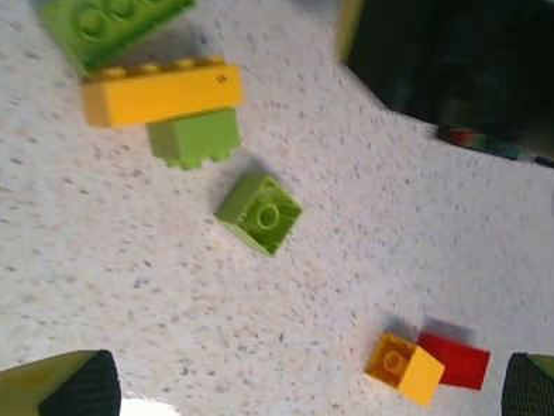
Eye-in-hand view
Query: Test: the yellow-orange lego @ 151,93 width greater than 40 mm? Format: JSON
Result: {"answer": false}
Query: How long is the yellow-orange lego @ 151,93, measured along its longest visible side, in mm? Format: JSON
Result: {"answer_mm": 68}
Query: Which of the yellow-orange lego @ 151,93 or the red lego @ 464,361 is the shorter distance from the camera? Format: JSON
Result: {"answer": "yellow-orange lego"}
Query: What's the depth of the larger light green plastic brick @ 97,20 in this frame, in mm? Format: JSON
Result: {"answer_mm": 233}
